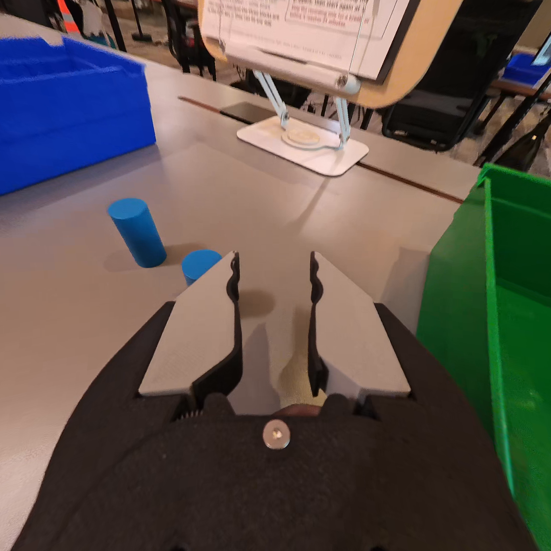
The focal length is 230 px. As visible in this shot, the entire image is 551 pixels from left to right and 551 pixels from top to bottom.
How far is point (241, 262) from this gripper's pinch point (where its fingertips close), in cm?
10.2

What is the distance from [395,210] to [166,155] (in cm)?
36.7

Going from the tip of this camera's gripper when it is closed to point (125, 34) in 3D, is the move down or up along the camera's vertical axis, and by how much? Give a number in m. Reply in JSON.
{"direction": "up", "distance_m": 4.565}

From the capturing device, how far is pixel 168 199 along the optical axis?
30.3 cm

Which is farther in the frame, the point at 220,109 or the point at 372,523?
the point at 220,109

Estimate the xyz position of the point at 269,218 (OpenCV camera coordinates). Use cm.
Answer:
(-0.8, -7.4, 29.9)

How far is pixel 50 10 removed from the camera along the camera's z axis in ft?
8.380

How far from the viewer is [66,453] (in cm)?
5.0

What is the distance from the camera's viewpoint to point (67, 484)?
4.5cm

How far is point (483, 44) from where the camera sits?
1.192 meters

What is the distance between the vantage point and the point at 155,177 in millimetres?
333

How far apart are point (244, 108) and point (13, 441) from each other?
648 mm

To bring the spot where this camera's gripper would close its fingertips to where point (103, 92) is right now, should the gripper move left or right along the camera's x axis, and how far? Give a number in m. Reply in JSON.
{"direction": "left", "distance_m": 0.221}

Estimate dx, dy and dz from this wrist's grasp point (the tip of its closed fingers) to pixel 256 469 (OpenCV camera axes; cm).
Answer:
(-0.3, 5.2, -10.8)

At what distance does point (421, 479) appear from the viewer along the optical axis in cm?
4.3

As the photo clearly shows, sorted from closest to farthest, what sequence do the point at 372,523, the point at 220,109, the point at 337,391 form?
the point at 372,523 → the point at 337,391 → the point at 220,109

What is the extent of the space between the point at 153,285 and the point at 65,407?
0.106 m

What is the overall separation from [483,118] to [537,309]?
4717 mm

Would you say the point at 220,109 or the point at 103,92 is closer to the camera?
the point at 103,92

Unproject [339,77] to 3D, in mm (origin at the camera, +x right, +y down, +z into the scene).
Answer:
(74, -228, 266)

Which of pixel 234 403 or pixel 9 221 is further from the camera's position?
pixel 9 221

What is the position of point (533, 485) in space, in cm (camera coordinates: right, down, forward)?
(16.6, 13.5, 14.9)

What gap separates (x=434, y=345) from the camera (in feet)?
0.525

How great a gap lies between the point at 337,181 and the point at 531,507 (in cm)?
37.8

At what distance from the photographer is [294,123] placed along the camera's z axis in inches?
19.61

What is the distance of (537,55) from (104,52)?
1.614 m

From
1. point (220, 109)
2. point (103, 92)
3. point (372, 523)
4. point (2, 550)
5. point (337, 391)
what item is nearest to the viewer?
point (372, 523)
